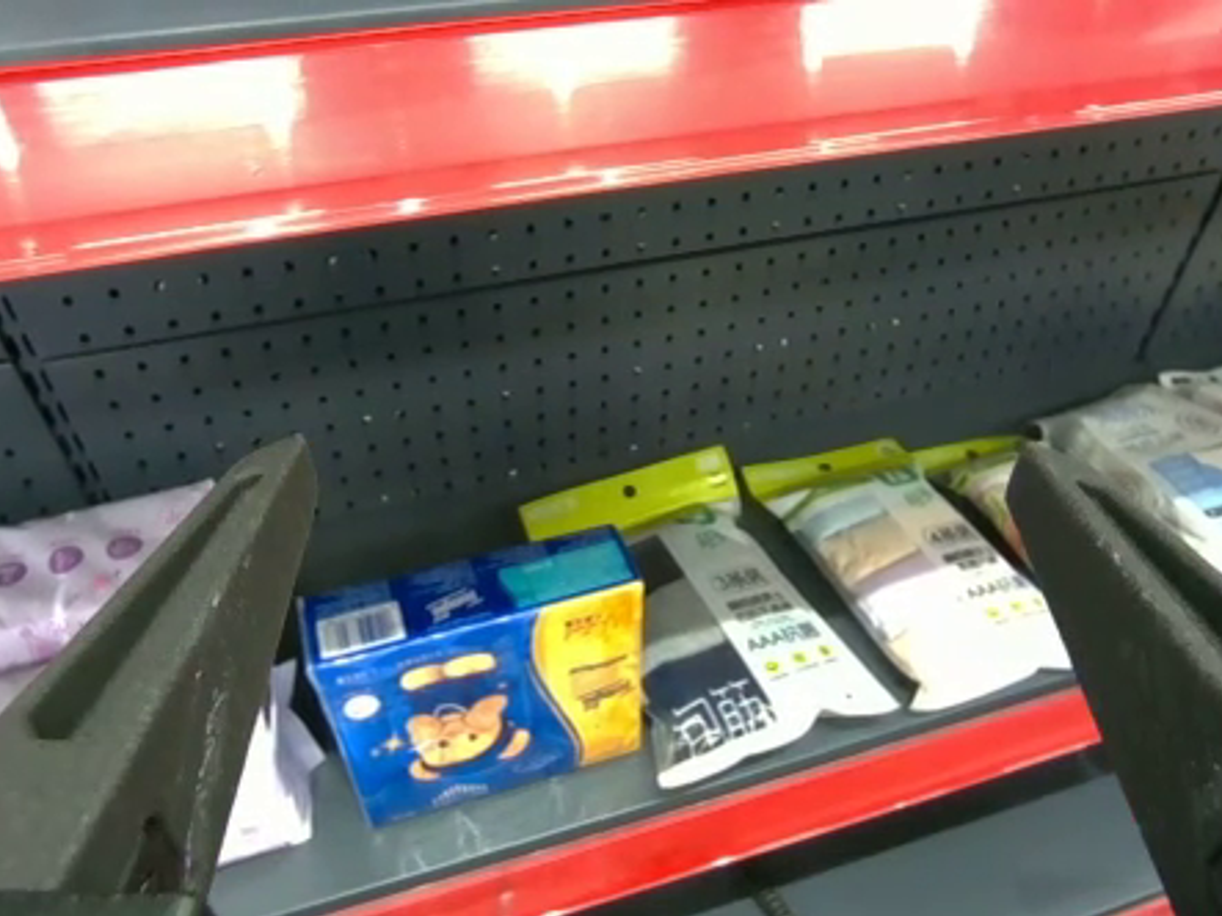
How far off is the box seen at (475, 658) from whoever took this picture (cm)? 43.2 centimeters
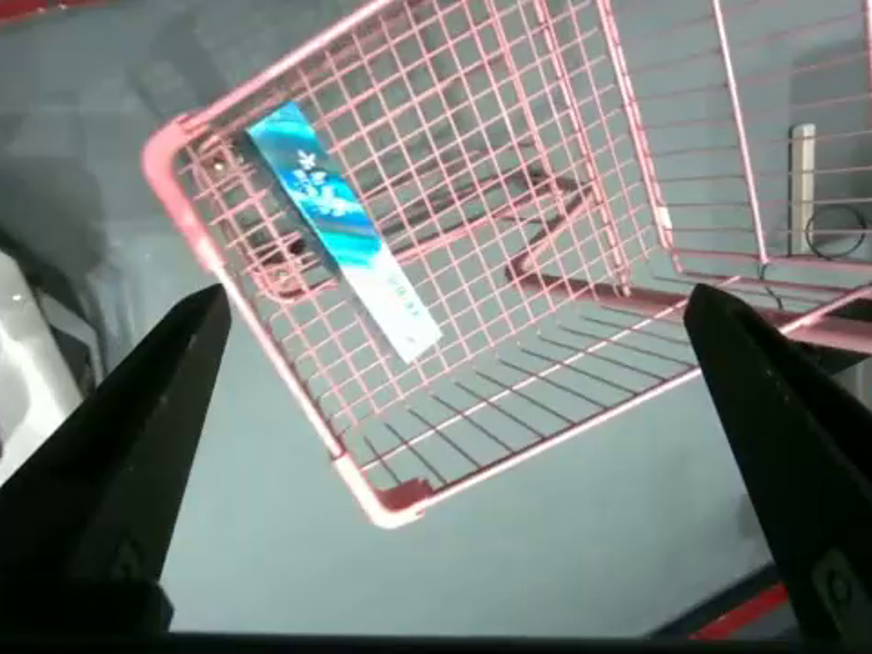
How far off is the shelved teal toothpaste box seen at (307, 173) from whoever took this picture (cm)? 42.0 centimeters
